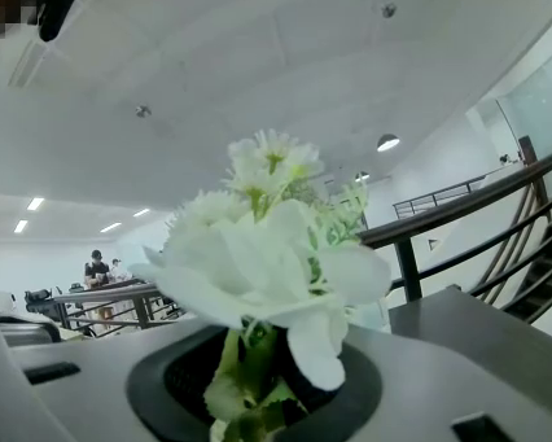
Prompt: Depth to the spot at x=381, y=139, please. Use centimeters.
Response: about 360.0 cm

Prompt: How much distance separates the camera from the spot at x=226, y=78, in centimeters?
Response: about 251.4 cm

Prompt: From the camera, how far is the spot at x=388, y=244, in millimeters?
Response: about 707 mm

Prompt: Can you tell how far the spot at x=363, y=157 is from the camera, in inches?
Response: about 245.1 in

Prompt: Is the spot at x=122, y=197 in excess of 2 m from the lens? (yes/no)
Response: yes

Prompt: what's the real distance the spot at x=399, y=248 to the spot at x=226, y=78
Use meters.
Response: about 3.158 m

